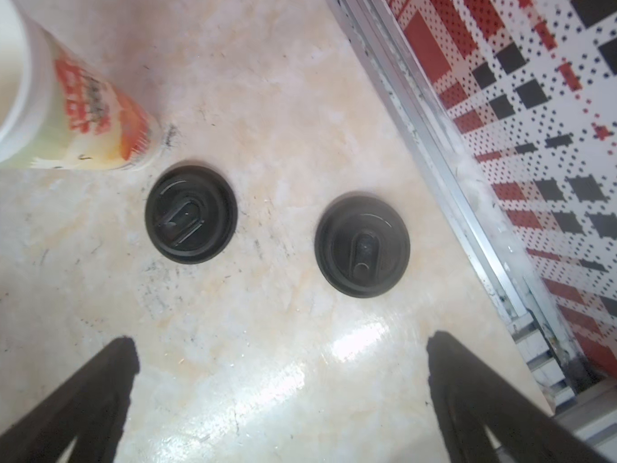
whats the distance to the black lid @ x=192, y=202 from the gripper fingers
a: 125 millimetres b: 213 millimetres
Answer: b
